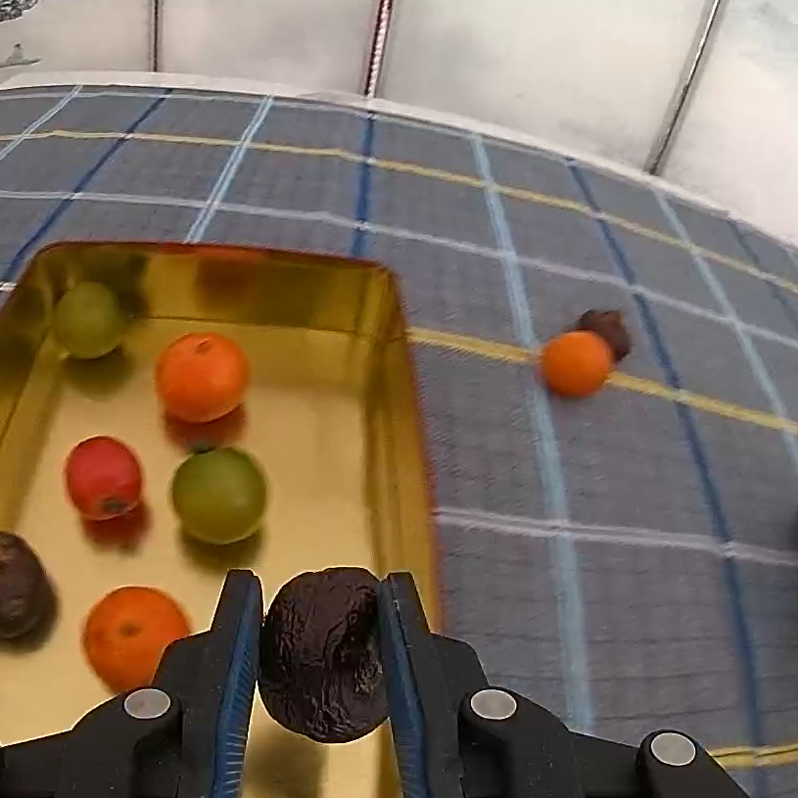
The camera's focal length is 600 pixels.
Determine the physical width of the orange @ [202, 372].
A) 19 mm
B) 41 mm
C) 9 mm
D) 4 mm
B)

which one closer to camera, the dark brown wrinkled fruit @ [321, 673] or the orange @ [202, 372]?
A) the dark brown wrinkled fruit
B) the orange
A)

Distance of the dark brown wrinkled fruit @ [321, 673] relative to the orange @ [202, 372]?
A) 163 mm
B) 284 mm
A)

